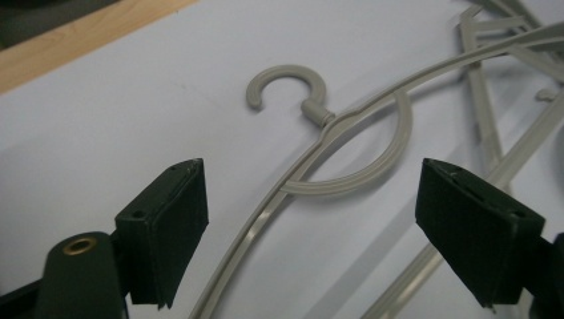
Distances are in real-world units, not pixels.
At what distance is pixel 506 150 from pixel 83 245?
0.846 feet

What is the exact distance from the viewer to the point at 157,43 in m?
0.278

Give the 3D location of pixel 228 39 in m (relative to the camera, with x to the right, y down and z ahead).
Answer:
(-0.053, -0.117, 0.278)

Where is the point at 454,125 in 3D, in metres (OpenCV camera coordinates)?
(0.134, -0.026, 0.223)

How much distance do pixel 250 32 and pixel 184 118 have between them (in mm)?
115

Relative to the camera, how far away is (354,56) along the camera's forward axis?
0.263m

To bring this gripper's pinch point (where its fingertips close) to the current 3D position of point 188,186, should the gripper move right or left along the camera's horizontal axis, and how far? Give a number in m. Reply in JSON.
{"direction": "left", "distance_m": 0.036}

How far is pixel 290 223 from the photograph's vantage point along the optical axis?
18.9cm

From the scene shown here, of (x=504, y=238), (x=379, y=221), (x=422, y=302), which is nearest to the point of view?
(x=504, y=238)

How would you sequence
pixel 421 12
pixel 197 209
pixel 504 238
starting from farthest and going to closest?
pixel 421 12 > pixel 197 209 > pixel 504 238

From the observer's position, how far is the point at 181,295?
17.0 cm

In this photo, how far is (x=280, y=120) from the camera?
23.0 cm

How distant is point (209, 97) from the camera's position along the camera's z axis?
0.798 ft

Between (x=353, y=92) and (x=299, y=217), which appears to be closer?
(x=299, y=217)

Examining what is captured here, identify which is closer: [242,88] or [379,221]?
[379,221]

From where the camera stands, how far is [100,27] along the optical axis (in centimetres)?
31.7

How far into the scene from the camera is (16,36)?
1210 mm

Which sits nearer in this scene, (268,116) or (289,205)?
(289,205)

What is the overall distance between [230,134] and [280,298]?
0.398ft

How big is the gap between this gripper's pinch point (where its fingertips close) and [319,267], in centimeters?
8.6

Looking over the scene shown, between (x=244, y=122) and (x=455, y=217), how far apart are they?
176 mm

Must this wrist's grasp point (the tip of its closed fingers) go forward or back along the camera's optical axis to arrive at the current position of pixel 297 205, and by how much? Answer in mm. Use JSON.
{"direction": "forward", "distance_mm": 82}

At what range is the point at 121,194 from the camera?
0.202 m

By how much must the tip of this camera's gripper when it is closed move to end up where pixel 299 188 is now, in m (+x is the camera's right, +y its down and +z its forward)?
(0.002, 0.012, 0.079)

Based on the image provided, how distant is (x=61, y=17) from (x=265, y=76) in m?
1.501

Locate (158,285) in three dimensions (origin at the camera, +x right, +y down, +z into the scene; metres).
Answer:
(-0.028, 0.029, 0.065)

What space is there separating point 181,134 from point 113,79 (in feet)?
0.310
